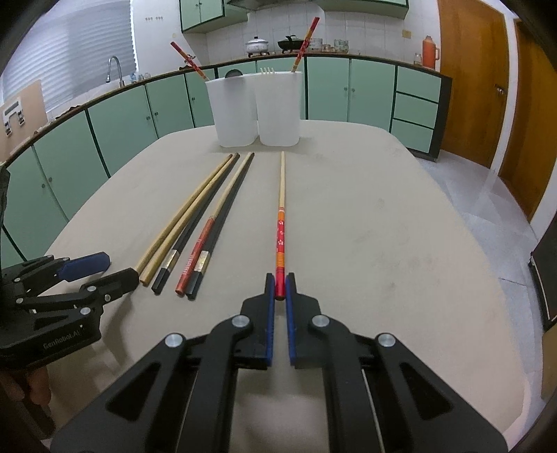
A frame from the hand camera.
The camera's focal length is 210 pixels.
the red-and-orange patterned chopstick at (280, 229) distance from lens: 17.2 centimetres
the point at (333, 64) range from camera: 127.8 centimetres
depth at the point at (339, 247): 16.8 centimetres
